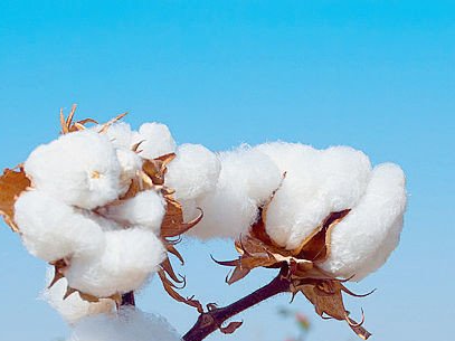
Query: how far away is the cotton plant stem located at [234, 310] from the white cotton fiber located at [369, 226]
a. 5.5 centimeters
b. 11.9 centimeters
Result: a.
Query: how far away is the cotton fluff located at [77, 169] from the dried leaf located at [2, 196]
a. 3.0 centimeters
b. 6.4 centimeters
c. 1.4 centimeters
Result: a.
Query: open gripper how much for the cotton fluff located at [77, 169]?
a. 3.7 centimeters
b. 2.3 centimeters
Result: b.
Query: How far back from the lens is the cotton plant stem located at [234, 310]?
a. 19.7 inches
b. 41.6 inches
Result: a.
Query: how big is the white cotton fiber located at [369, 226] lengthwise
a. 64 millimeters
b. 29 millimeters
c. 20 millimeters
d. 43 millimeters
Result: d.
